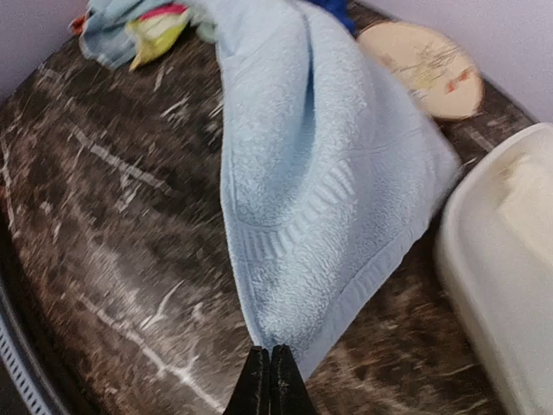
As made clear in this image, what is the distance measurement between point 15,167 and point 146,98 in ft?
0.888

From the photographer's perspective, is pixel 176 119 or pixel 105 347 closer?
pixel 105 347

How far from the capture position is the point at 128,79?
16.08 inches

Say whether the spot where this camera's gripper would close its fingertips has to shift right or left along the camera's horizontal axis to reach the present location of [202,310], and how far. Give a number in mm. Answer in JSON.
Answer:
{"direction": "left", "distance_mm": 67}

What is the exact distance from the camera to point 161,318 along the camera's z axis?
0.284m

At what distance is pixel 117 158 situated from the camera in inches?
14.06

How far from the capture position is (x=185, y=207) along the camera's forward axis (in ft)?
1.065

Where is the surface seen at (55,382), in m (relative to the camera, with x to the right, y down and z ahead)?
(-0.266, 0.218, 0.259)

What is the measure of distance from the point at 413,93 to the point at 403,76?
3.3 cm

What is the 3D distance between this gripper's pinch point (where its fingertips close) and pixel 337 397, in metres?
0.212

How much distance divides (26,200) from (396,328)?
0.527m

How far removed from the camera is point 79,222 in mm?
330

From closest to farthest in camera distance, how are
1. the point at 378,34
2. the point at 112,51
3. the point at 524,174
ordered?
the point at 524,174, the point at 378,34, the point at 112,51

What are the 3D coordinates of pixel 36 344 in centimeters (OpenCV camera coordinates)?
(-30.4, 17.9, 27.7)

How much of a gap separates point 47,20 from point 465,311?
0.893 meters

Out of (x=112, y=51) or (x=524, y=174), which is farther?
(x=112, y=51)

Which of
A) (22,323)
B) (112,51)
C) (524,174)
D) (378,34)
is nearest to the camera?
(524,174)

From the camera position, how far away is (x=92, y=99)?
404 millimetres

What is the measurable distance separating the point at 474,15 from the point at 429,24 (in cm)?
8.9

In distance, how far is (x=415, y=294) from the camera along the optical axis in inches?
10.73

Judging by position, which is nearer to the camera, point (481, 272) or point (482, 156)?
point (481, 272)

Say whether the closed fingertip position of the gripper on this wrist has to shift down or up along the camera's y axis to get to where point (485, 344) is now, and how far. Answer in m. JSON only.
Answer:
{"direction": "down", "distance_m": 0.078}

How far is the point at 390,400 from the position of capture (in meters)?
0.237

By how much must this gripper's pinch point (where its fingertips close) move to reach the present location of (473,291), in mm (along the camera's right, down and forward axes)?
(166, 16, 101)

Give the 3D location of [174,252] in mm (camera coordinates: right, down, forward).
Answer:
(-102, 48, 308)

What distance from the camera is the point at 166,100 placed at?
38.3cm

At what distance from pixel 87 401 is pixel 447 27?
75.2cm
